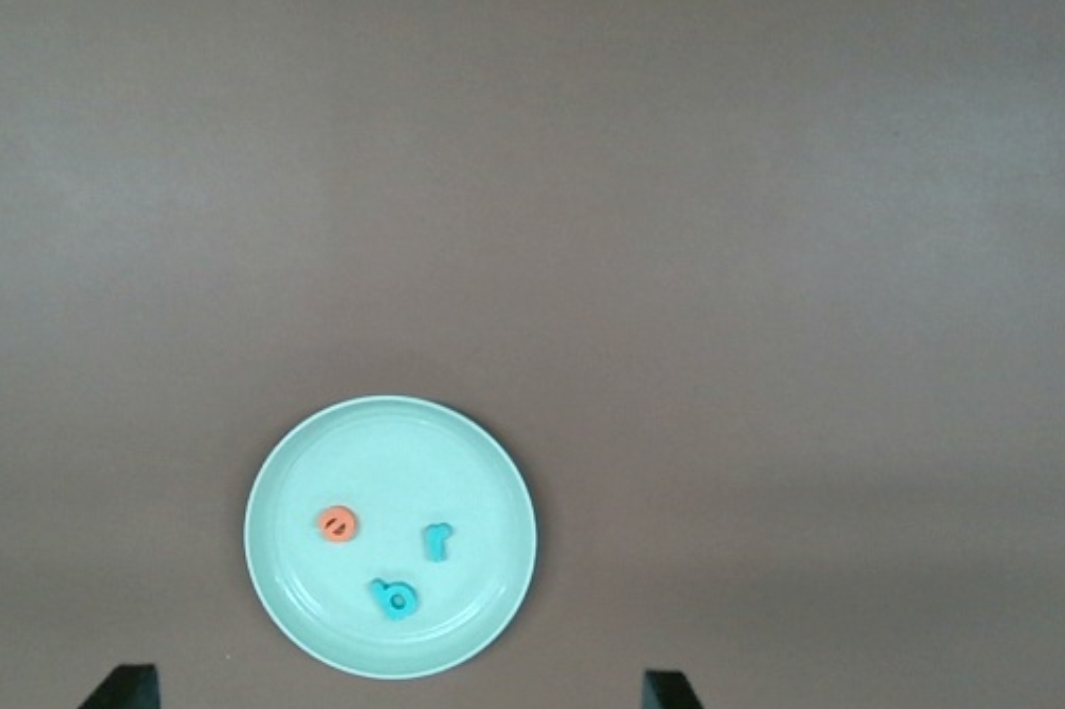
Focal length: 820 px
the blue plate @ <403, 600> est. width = 198 mm
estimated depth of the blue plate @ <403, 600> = 574 mm
